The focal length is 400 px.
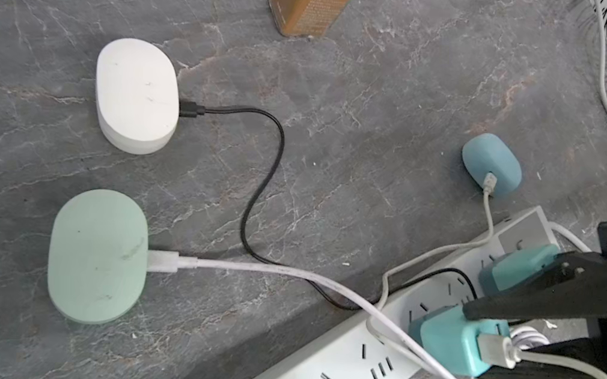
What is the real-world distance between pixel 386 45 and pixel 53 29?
25.7 cm

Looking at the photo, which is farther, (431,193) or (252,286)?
(431,193)

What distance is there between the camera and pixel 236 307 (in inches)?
9.49

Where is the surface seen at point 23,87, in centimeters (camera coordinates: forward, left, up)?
(23.1, 14.7, 5.0)

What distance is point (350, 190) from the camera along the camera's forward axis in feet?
0.996

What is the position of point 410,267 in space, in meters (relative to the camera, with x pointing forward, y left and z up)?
(0.306, -0.085, -0.057)

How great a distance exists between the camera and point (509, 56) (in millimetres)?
469

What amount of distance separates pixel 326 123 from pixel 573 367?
216 mm

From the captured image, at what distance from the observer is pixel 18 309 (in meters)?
0.200

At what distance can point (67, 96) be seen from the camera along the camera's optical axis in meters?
0.239

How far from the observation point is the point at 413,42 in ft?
1.293

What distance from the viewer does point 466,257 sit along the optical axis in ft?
0.986

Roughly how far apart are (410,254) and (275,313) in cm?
12.0

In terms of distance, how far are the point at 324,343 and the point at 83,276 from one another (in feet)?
0.434

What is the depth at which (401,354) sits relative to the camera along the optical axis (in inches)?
10.01

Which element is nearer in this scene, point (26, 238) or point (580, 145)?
point (26, 238)

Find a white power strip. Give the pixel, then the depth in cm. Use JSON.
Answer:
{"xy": [345, 378], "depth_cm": 23.5}

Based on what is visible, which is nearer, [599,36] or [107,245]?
[107,245]
